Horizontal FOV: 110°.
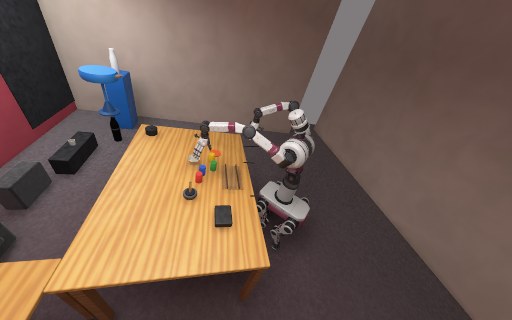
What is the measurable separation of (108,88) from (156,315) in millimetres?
2855

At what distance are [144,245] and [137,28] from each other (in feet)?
10.003

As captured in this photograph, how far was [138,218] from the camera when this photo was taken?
116.7cm

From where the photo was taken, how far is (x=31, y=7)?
2.206 meters

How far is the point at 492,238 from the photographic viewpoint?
1811 mm

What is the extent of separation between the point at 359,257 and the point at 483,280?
44.52 inches

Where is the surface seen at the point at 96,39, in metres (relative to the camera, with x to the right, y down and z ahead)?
(-2.294, -1.733, 2.611)

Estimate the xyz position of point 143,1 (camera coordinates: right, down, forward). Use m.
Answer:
(-1.521, -2.143, 2.455)

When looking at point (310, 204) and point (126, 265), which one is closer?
point (126, 265)

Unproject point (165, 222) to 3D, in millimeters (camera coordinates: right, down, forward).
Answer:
(-592, 409, 1188)

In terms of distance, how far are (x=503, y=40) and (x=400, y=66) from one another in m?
1.020

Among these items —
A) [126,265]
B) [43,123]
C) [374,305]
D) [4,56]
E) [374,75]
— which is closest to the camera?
[126,265]

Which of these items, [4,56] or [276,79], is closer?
[4,56]

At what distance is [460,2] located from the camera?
215.6 cm

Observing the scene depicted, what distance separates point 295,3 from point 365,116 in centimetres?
219.2

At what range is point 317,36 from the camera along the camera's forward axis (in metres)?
3.114

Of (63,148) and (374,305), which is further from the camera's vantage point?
(63,148)

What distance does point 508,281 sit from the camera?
170.3 centimetres

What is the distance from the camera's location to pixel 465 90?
2067 mm

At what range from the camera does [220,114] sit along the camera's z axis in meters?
3.686

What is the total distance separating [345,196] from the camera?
298.6 cm

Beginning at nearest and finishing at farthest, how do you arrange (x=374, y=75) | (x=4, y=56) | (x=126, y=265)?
(x=126, y=265), (x=4, y=56), (x=374, y=75)

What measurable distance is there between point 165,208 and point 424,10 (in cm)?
401.8
